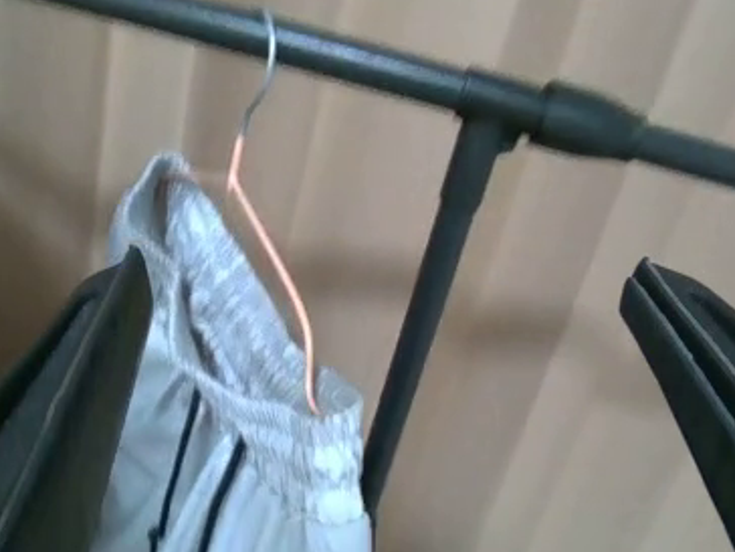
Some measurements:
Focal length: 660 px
Please tell me the depth of the spot at 380,318 as seen from the camera. Use a full sentence. Answer: The distance between the lens and the spot at 380,318 is 578 millimetres.
From where the camera stands, is the spot at 453,437 or the spot at 116,49 closer? Use a full sentence. Answer: The nearer to the camera, of the spot at 453,437 and the spot at 116,49, is the spot at 116,49.
Report the depth value at the spot at 392,140. Use a full sentence. Answer: The spot at 392,140 appears at a camera distance of 501 millimetres.
From the viewpoint of this shot, is the spot at 600,425 under 1000 millimetres away? (yes/no) Answer: Yes
